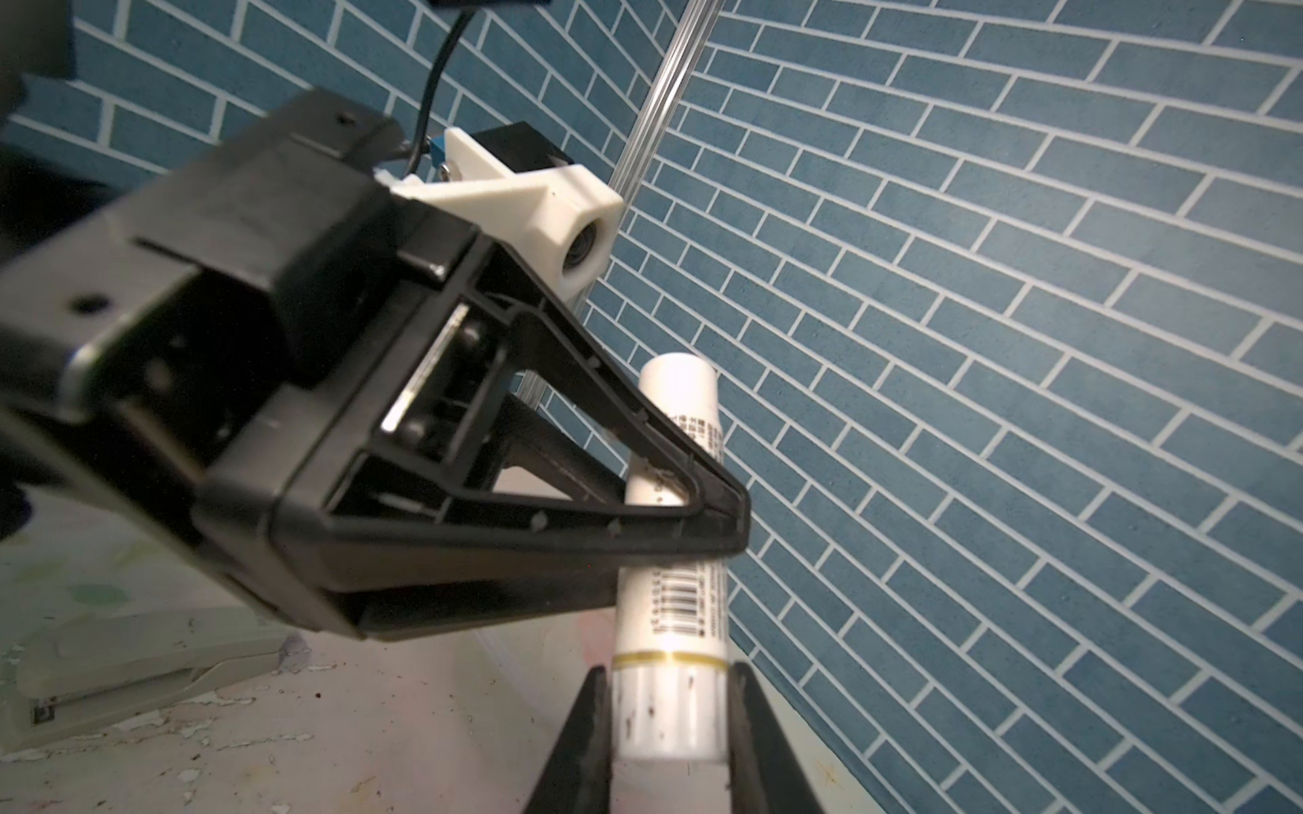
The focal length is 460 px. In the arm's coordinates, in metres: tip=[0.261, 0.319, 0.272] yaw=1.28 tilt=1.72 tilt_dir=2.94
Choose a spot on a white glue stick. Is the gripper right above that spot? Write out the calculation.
White glue stick: pixel (672, 603)
Spot straight below the gripper: (657, 689)
Error right in the picture ≈ -0.006 m (as if seen from straight overhead; perspective puts the point's pixel right of the landing spot)
Error up in the picture ≈ 0.002 m
Picture right, in the arm's axes = (cos(yaw), sin(yaw)) = (cos(1.28), sin(1.28)) = (0.287, 0.958)
Picture up, in the arm's axes = (-sin(yaw), cos(yaw)) = (-0.958, 0.287)
Move = error right × picture right + error up × picture up = -0.006 × (0.287, 0.958) + 0.002 × (-0.958, 0.287) = (-0.004, -0.005) m
Goal = tip + move = (0.261, 0.319) + (-0.004, -0.005) = (0.257, 0.314) m
Distance to move = √((-0.004)² + (-0.005)²) = 0.006 m
Lined up (within 0.02 m)? 0.006 < 0.02, so yes
